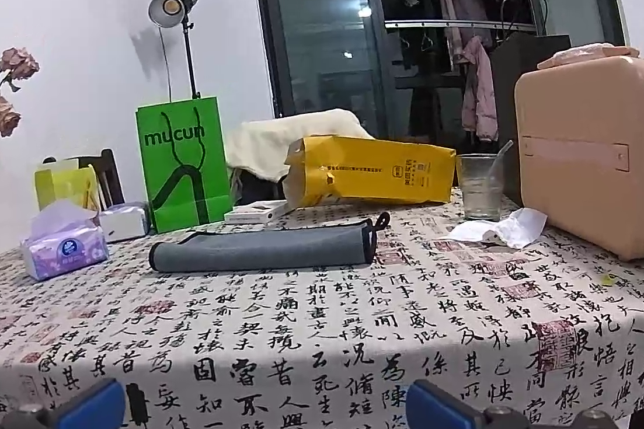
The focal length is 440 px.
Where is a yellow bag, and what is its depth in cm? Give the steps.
Position in the image: (329, 166)
Opposite edges: (368, 139), (370, 200)
Size in the image = √((370 − 368)² + (200 − 139)²) = 61 px
Actual size ≈ 11.0 cm
Distance = focal length × actual size ÷ size in the image = 440 × 11.0 ÷ 61 = 79.3 cm
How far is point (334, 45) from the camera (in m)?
2.175
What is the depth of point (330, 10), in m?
2.099
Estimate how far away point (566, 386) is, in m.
0.292
